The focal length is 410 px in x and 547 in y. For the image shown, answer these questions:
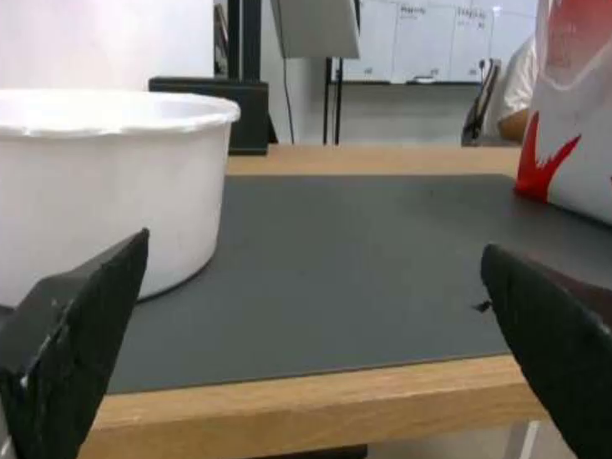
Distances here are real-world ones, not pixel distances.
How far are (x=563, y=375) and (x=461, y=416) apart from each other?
0.508ft

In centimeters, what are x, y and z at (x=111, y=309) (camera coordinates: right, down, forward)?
(-4.8, 1.5, 9.6)

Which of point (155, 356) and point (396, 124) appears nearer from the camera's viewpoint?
point (155, 356)

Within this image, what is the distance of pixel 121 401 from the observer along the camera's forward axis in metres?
0.197

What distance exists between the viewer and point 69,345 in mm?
78

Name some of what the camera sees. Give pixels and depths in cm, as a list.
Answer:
- desk (282, 405): 20.7 cm
- dark mat (350, 267): 34.1 cm
- white bowl (73, 179): 21.6 cm

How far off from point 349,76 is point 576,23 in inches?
94.67

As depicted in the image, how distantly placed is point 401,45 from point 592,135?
2554 mm

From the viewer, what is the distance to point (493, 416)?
0.238 meters

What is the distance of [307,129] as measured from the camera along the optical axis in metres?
2.926

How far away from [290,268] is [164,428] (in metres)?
0.156

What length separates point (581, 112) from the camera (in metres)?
0.452

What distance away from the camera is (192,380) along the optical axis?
0.695ft

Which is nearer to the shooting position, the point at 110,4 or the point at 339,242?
the point at 339,242

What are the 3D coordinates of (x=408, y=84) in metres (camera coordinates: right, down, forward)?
(0.708, -0.754, 2.889)

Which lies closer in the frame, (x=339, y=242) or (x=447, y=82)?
(x=339, y=242)

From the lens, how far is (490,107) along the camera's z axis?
2098 mm

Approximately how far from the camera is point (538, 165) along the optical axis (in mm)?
527
